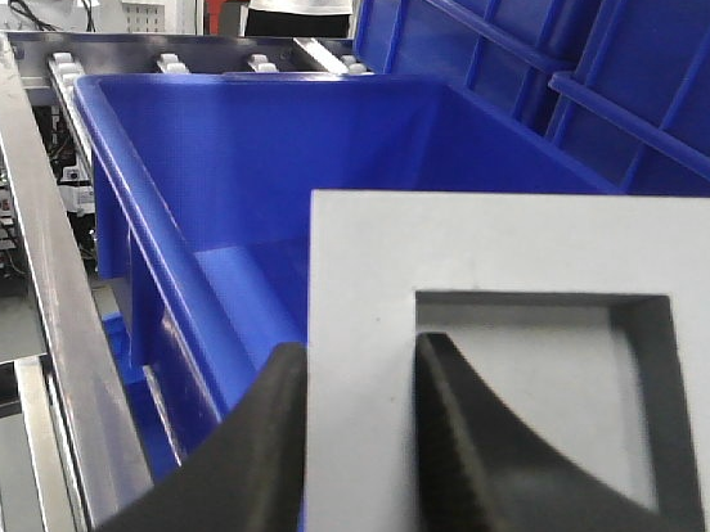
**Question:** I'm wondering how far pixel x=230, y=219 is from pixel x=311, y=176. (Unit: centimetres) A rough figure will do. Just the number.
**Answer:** 8

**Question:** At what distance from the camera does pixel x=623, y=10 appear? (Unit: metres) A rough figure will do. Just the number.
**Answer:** 0.61

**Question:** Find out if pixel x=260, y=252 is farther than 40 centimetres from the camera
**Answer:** yes

